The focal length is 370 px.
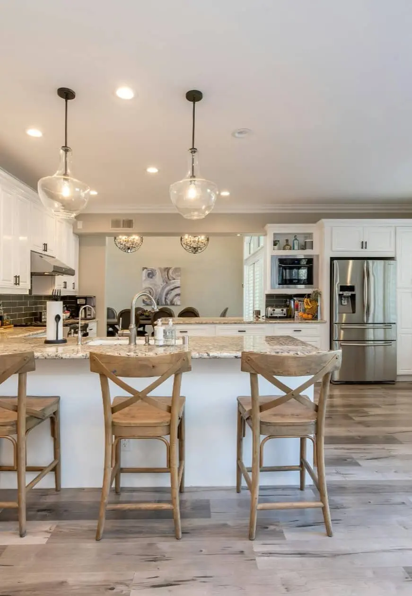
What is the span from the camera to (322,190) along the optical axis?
4.83m

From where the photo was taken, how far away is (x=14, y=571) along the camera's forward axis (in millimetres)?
1601

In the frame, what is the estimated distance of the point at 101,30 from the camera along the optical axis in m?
1.93

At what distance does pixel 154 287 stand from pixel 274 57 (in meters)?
7.72

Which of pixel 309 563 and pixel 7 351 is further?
pixel 7 351

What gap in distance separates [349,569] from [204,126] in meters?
3.01

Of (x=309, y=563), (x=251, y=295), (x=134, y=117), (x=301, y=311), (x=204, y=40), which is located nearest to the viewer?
(x=309, y=563)

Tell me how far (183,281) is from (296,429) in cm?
795

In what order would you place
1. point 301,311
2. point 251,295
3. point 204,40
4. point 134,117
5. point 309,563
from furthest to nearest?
point 251,295 > point 301,311 > point 134,117 > point 204,40 > point 309,563

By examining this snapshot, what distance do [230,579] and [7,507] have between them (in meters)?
1.14

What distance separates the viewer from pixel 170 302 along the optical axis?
31.3 feet

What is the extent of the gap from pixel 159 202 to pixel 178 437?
391cm

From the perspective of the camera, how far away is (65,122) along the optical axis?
255 cm

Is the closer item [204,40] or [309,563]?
[309,563]

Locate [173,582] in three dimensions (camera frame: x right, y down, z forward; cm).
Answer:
(-14, 119, 154)

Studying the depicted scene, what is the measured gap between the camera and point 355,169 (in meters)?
4.04

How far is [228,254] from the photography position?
9.73 metres

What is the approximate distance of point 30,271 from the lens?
4355 mm

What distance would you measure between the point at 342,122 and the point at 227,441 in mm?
2587

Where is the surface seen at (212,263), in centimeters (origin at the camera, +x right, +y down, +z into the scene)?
(17, -91, 969)

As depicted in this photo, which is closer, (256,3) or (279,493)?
(256,3)

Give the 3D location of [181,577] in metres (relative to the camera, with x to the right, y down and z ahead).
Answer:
(-0.10, 1.19, 1.57)

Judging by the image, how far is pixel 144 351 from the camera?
2139 mm
